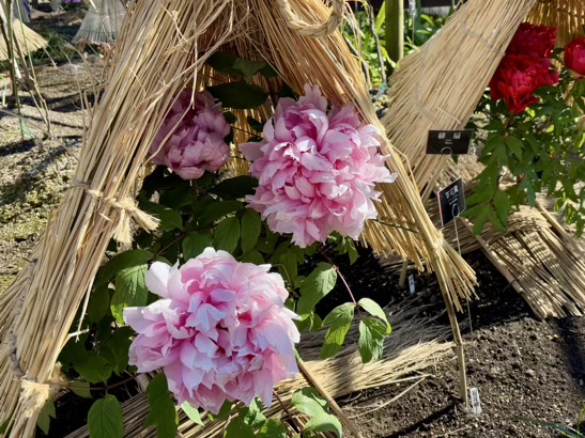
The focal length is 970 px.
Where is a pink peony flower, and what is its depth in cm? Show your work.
Pixel: (216, 331)
Edges: (126, 308), (295, 359)
Size in pixels = √((295 - 126)² + (359 - 308)²) = 177 px
Actual size ≈ 18.7 cm
Distance = focal length · actual size / size in pixels = 970 · 18.7 / 177 = 102.5 cm
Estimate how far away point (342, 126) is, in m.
1.171
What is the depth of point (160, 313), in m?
1.010
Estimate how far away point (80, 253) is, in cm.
105.3
